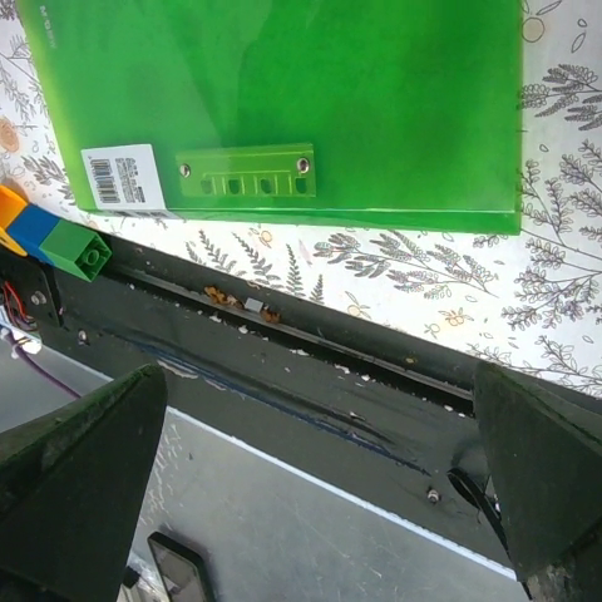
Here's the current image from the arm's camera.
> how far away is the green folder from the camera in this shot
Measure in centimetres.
29.6 centimeters
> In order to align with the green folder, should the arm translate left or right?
left
